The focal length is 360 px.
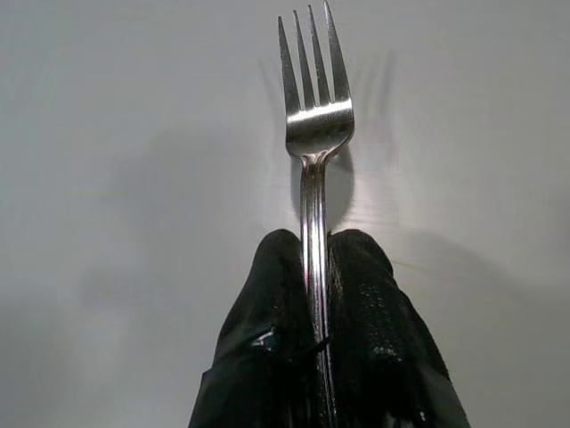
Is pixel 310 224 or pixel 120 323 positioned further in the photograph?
pixel 120 323

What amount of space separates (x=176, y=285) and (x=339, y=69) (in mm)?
94

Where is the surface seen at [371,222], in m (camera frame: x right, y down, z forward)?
(0.029, 0.004, 0.122)

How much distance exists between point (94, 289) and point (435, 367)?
5.08 inches

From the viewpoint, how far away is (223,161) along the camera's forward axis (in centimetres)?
14.6

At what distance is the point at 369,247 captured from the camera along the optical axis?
0.280ft

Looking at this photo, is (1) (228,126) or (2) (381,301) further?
(1) (228,126)

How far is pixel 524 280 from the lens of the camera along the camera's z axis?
10.6 centimetres

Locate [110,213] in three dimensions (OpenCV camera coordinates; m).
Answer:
(-0.073, 0.001, 0.151)

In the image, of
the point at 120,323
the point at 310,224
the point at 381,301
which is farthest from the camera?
the point at 120,323

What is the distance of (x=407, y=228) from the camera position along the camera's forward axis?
0.389 ft

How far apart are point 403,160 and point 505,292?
5.2 cm

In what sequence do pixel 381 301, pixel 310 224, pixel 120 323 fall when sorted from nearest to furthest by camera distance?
pixel 381 301 → pixel 310 224 → pixel 120 323

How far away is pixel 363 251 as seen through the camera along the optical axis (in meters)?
0.083

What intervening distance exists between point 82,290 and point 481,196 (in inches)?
5.95

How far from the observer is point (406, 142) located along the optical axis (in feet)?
0.425

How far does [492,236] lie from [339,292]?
0.214 feet

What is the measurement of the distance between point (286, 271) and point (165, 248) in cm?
8.0

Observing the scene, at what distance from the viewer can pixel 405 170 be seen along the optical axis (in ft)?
0.413

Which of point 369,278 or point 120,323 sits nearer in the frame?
point 369,278

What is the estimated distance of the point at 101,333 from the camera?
0.441 feet

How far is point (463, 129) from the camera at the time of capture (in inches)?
5.00

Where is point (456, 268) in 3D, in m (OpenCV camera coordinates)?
(0.052, 0.018, 0.111)
